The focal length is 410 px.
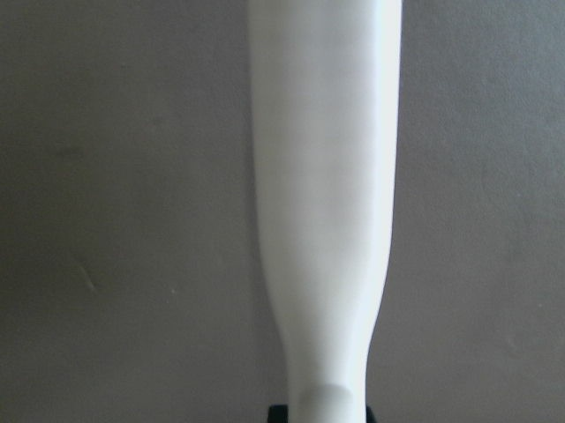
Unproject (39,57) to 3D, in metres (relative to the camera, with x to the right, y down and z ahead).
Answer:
(-0.120, -0.075, 0.199)

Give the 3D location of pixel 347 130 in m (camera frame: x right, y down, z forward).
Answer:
(0.018, -0.022, 0.114)

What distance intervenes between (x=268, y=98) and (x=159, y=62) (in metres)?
0.107

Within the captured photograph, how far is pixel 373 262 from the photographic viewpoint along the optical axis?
0.392 feet

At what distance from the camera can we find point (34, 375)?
9.16 inches

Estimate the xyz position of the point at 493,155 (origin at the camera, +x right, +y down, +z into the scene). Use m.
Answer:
(0.108, -0.028, 0.210)

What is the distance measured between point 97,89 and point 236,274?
118mm

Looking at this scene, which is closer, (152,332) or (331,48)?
(331,48)

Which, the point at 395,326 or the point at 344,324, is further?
the point at 395,326

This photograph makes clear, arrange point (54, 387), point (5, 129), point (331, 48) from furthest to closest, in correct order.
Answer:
point (54, 387)
point (5, 129)
point (331, 48)

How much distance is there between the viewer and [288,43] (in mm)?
115

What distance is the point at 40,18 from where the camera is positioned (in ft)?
0.644

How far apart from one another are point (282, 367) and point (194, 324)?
0.056 meters

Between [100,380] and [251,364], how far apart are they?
0.087 m

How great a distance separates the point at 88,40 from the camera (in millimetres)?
198

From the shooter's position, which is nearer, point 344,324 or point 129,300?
point 344,324

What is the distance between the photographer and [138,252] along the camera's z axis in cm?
21.9

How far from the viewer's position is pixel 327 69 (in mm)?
113

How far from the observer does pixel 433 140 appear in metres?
0.209

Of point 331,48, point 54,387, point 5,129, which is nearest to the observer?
point 331,48

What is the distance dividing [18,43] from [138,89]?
61 mm

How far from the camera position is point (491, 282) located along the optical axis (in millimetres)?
224

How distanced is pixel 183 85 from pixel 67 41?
0.059m
